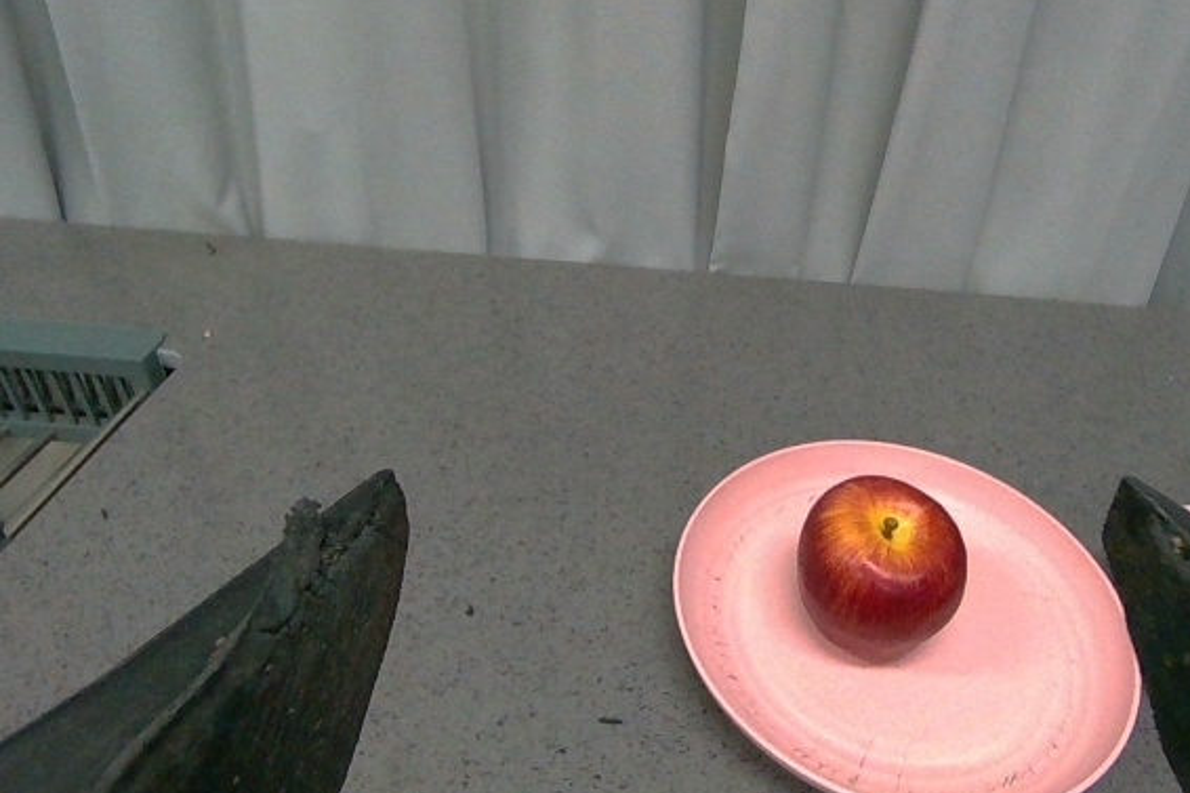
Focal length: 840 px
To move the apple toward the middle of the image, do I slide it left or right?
left

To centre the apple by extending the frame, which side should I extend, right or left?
right

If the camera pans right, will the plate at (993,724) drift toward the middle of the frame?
yes

